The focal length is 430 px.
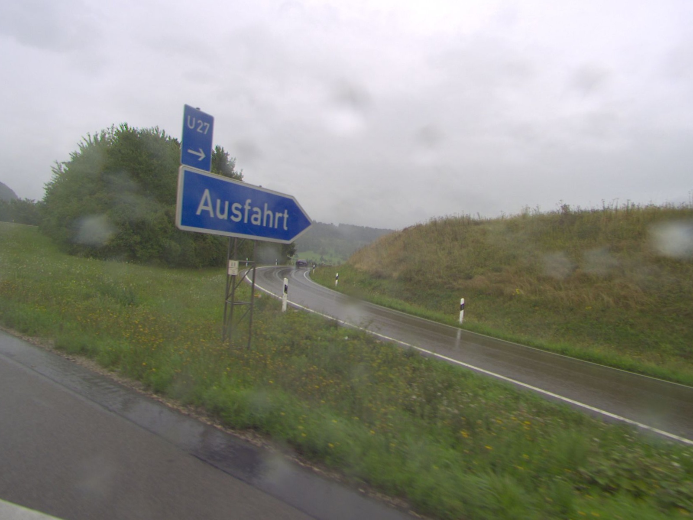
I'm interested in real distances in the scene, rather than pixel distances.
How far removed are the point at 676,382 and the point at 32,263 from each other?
24285 mm

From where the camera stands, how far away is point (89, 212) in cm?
2962

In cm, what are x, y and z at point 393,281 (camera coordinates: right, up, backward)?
(340, -155, -3091)

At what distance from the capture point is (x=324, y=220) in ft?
29.0

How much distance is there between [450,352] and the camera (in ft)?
30.7

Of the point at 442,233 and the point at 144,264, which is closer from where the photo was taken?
the point at 144,264

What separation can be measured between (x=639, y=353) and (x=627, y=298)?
343cm

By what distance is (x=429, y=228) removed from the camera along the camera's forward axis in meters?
41.1

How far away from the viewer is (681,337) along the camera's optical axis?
13.6 meters

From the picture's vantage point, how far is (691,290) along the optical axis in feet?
50.0

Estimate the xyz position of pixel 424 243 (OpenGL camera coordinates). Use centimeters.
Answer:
(658, 129, -3572)

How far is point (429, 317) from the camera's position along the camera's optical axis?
18.4 meters

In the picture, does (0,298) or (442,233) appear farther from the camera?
(442,233)

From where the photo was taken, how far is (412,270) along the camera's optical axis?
2972cm

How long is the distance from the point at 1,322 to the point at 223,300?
350 inches

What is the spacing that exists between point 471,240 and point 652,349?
17120 millimetres

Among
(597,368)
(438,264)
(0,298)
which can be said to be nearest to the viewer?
(0,298)

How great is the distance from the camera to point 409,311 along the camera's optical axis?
19597 millimetres

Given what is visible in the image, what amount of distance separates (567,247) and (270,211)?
19413mm

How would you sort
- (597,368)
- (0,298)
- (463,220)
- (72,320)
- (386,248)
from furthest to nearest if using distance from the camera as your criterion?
(386,248)
(463,220)
(597,368)
(0,298)
(72,320)

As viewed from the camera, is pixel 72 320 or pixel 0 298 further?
pixel 0 298

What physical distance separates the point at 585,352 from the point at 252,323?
377 inches

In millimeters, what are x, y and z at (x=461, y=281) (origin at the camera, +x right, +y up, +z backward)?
(6698, -1165, -24604)
